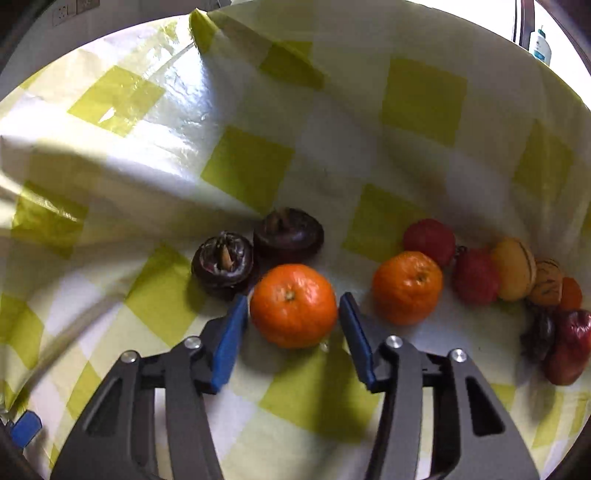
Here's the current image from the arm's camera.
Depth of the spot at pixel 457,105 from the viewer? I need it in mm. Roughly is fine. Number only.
100
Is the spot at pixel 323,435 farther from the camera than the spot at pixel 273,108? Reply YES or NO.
NO
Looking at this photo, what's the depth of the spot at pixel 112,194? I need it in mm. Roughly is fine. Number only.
99
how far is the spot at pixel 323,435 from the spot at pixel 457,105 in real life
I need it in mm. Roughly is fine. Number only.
210
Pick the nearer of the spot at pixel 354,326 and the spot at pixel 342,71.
spot at pixel 354,326
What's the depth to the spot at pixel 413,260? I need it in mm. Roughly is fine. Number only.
104
